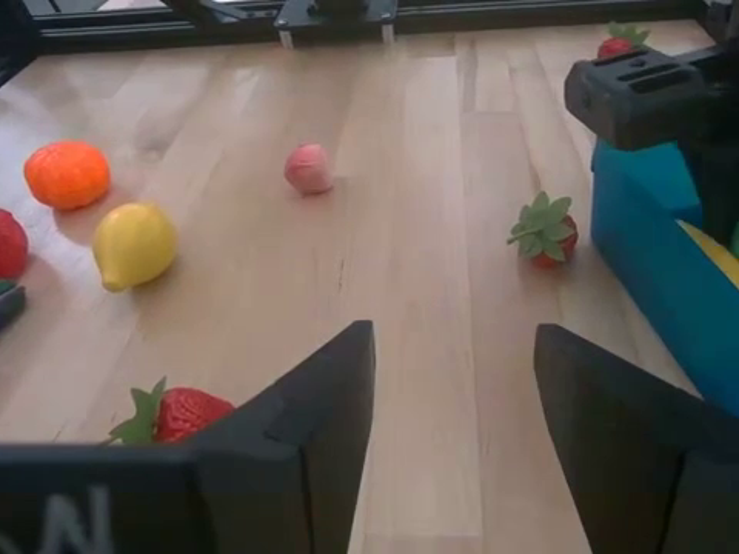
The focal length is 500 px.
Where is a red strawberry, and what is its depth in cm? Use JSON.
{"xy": [630, 36], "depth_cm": 42.2}
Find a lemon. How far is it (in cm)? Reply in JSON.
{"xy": [134, 243], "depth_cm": 28.0}
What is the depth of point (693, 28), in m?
0.487
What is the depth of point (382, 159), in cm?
37.6
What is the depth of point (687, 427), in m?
0.064
